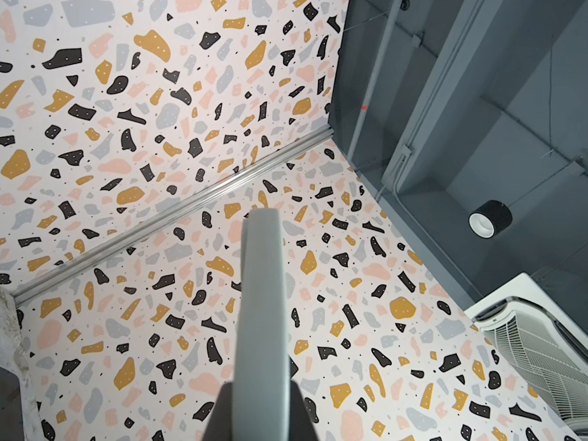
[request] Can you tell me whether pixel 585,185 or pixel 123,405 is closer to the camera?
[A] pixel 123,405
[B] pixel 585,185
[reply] [A]
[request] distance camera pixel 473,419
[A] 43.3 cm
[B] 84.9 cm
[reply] [B]
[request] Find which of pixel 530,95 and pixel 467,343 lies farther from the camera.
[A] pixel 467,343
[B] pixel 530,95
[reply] [B]
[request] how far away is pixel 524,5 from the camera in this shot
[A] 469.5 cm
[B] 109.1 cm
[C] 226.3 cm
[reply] [C]
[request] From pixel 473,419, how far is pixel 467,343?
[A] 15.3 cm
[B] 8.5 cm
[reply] [A]
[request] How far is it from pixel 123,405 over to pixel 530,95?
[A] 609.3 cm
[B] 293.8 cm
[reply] [B]
